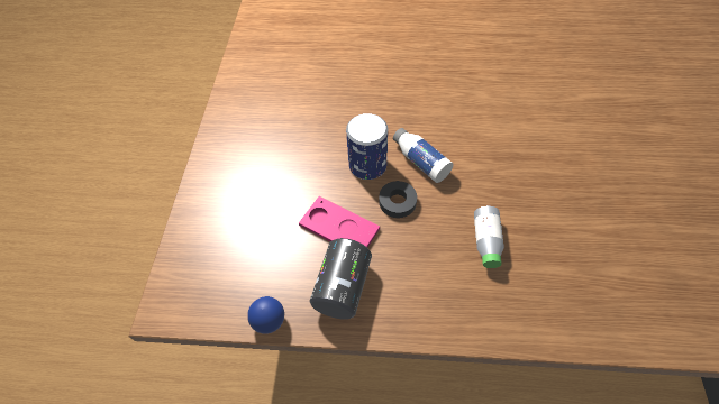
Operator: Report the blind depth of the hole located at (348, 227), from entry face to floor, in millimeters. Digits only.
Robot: 3
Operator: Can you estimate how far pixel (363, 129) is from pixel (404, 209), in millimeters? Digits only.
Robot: 159
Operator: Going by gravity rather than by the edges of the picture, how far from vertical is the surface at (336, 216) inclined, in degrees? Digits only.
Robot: 89
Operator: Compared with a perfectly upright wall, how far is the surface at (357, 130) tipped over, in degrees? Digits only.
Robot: 90
